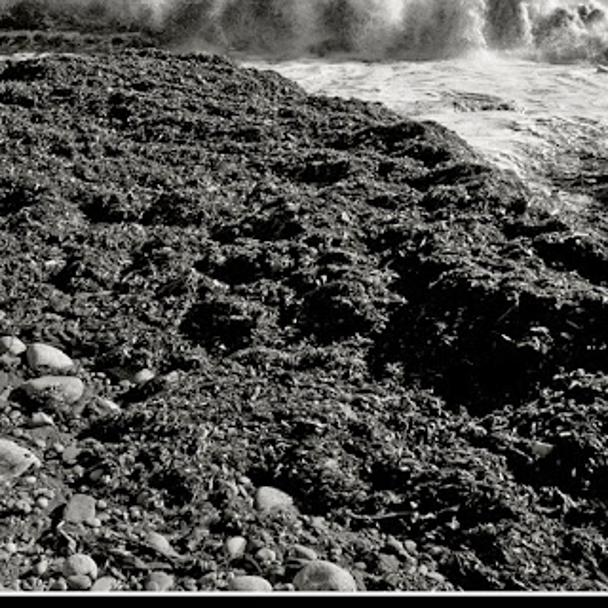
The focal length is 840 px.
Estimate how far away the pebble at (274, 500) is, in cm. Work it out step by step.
Edges: (253, 500), (293, 500)
True size ≈ 11.8 cm
Size in pixels = 293 − 253 = 40 px
Distance = focal length × true size ÷ size in pixels = 840 × 11.8 ÷ 40 = 247.8 cm
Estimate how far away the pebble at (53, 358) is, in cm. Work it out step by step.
Edges: (24, 356), (74, 361)
True size ≈ 18.7 cm
Size in pixels = √((74 − 24)² + (361 − 356)²) = 50 px
Distance = focal length × true size ÷ size in pixels = 840 × 18.7 ÷ 50 = 314.2 cm
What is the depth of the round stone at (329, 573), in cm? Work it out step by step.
Edges: (292, 582), (357, 583)
True size ≈ 16.8 cm
Size in pixels = √((357 − 292)² + (583 − 582)²) = 65 px
Distance = focal length × true size ÷ size in pixels = 840 × 16.8 ÷ 65 = 217.1 cm
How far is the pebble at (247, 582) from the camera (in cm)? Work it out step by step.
Edges: (228, 585), (273, 587)
True size ≈ 11.7 cm
Size in pixels = √((273 − 228)² + (587 − 585)²) = 45 px
Distance = focal length × true size ÷ size in pixels = 840 × 11.7 ÷ 45 = 218.4 cm
